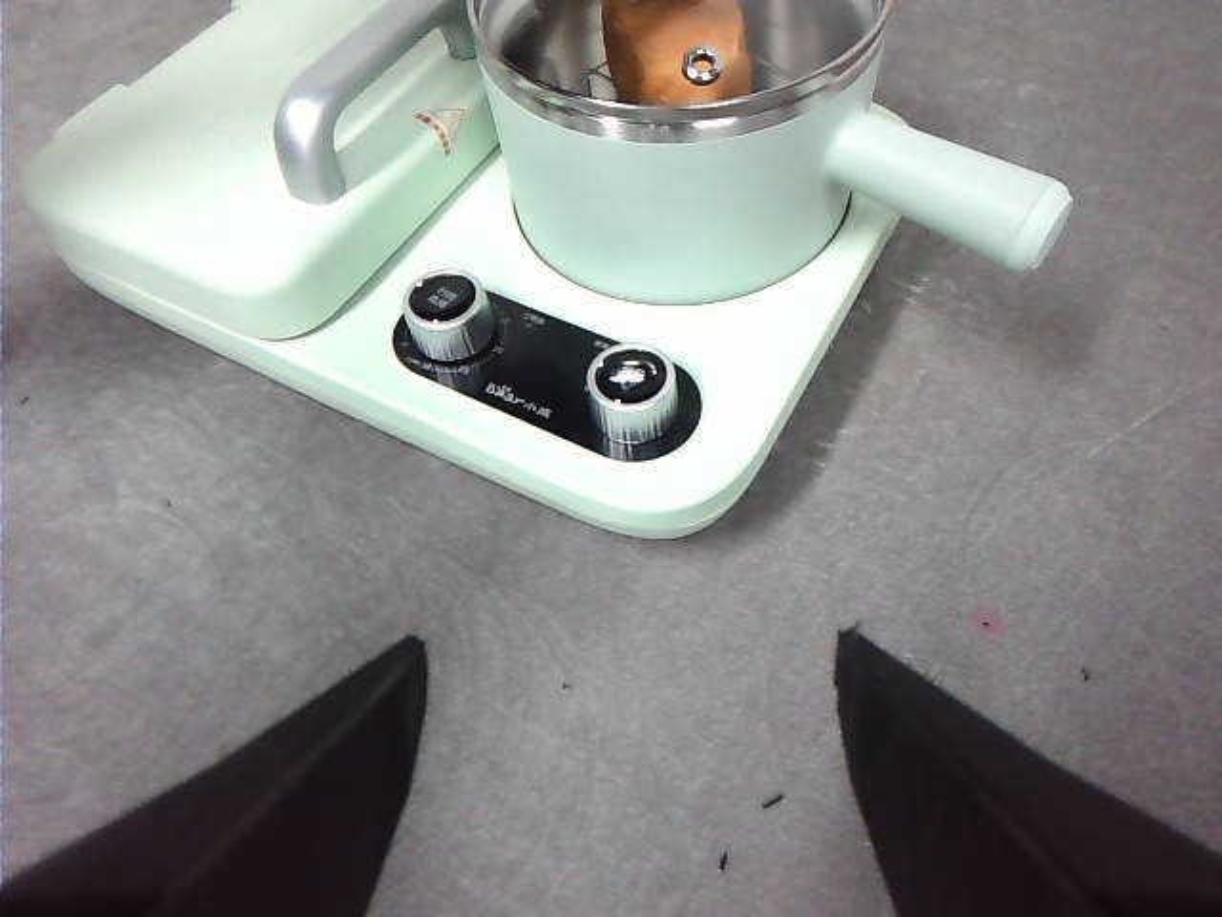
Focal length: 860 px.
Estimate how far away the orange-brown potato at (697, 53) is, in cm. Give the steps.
Actual size ≈ 5.8 cm
Opposite edges: (606, 53), (747, 53)
Apparent size = 747 − 606 = 141 px
Distance = focal length × actual size / apparent size = 860 × 5.8 / 141 = 35.4 cm
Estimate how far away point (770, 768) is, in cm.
30.8
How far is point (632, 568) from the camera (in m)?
0.355
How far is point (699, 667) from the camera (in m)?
0.330
